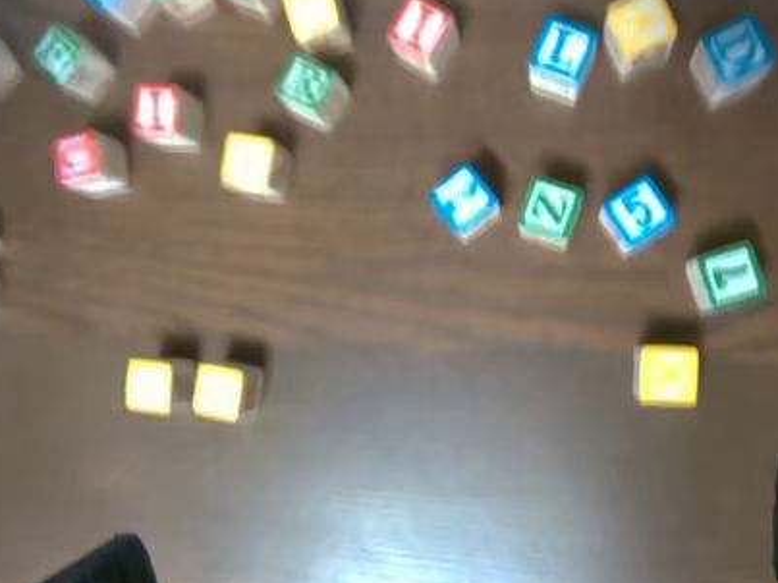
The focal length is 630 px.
Query: Name the object, the blue-faced cube at (562, 56) or the yellow cube at (666, 363), that is closer to the gripper's fingertips.
Result: yellow cube
Query: Give the horizontal direction the green-topped cube at (555, 199) has to move in to be centred in the image.
Result: left
Query: Will the fingertips go beyond the green-topped cube at (555, 199) if the gripper is pushed forward 220 millimetres?
Result: Nope
